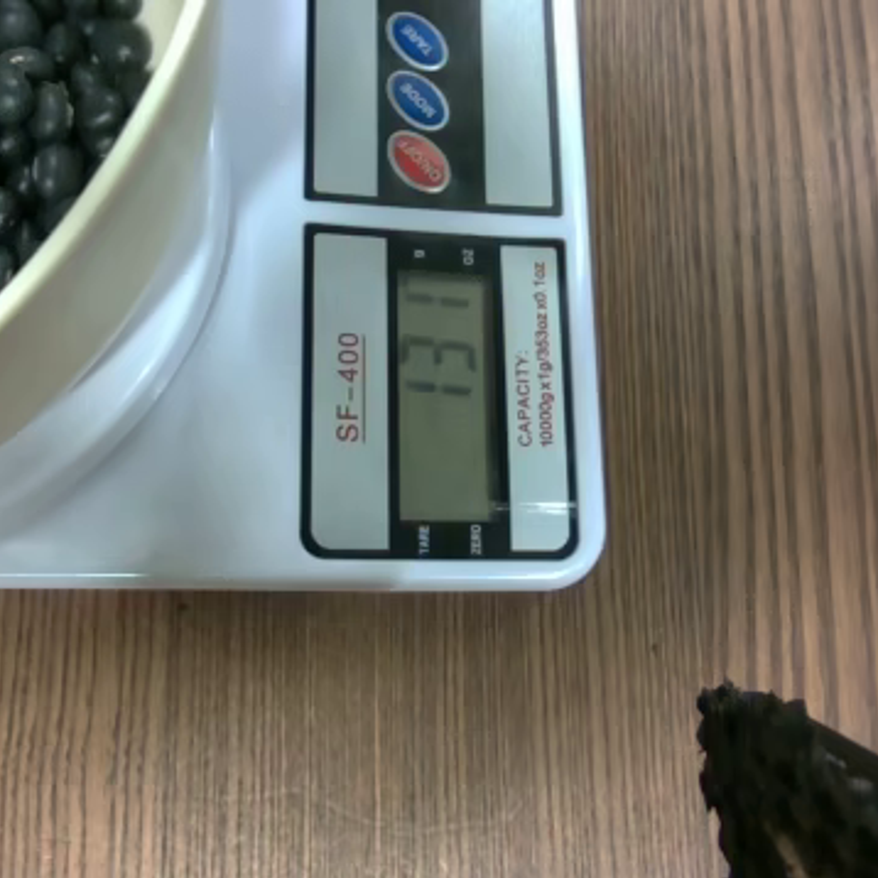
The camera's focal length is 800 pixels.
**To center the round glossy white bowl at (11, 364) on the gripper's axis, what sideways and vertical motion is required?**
Left 3.4 cm, up 4.4 cm.

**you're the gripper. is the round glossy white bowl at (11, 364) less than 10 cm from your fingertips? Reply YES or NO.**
YES.

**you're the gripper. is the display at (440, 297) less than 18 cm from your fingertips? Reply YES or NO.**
YES.

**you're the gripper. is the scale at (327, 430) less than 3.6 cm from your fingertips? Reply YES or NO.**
NO.

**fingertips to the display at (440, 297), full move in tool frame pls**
Right 1.9 cm, up 2.7 cm, forward 9.0 cm.

